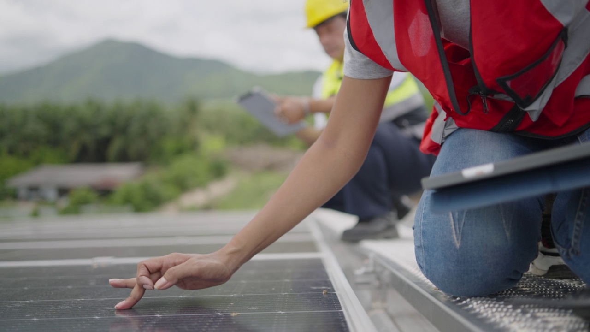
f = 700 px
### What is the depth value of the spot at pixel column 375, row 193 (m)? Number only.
2.31

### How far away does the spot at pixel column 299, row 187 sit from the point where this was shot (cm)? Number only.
141

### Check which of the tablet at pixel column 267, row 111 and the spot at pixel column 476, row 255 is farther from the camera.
tablet at pixel column 267, row 111

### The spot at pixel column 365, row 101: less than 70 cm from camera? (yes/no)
No

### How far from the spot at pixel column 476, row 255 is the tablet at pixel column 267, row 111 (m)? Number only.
1.52

